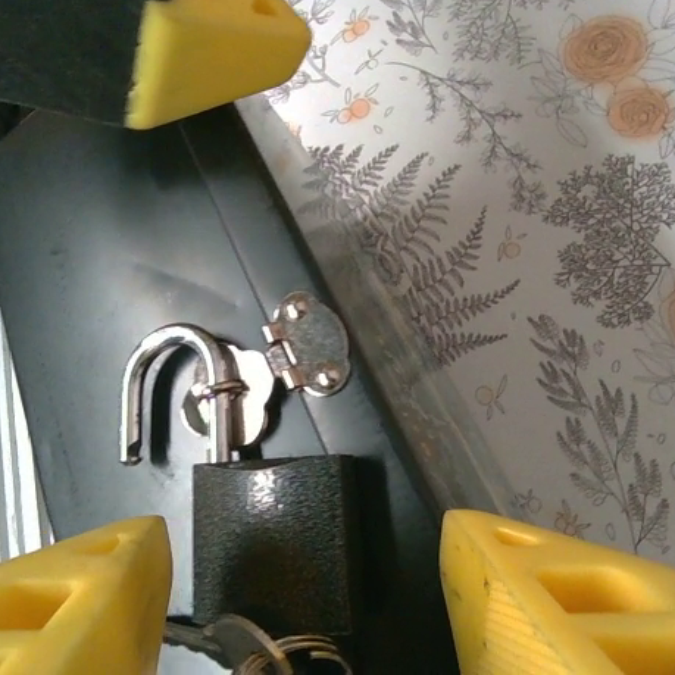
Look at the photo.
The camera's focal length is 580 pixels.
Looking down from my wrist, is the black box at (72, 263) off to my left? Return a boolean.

True

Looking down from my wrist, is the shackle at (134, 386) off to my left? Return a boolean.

True

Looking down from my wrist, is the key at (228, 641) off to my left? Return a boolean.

True

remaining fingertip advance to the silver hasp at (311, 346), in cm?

About 3.1 centimetres.

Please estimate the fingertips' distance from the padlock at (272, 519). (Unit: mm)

Around 9 millimetres to the padlock at (272, 519).

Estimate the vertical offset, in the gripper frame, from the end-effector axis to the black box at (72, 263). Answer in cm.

It's 2.1 centimetres up in the gripper's frame.

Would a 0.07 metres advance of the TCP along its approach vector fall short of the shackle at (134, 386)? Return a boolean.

False

